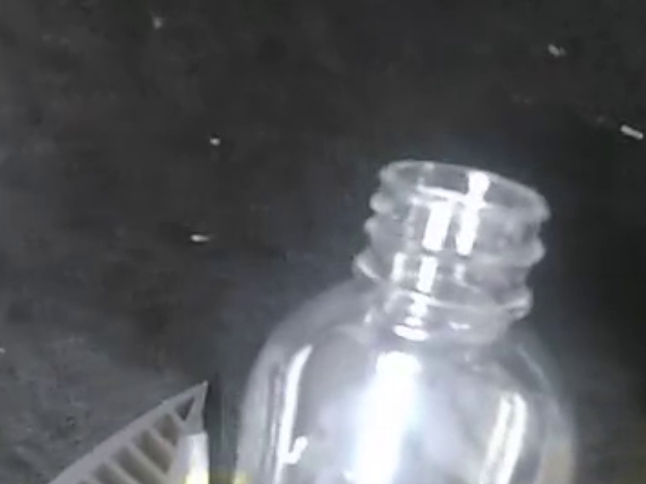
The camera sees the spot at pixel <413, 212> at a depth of 111 millimeters.
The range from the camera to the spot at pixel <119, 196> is 121 millimeters.
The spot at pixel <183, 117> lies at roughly 117 millimeters from the camera.
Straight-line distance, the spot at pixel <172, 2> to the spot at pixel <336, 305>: 46 millimeters.
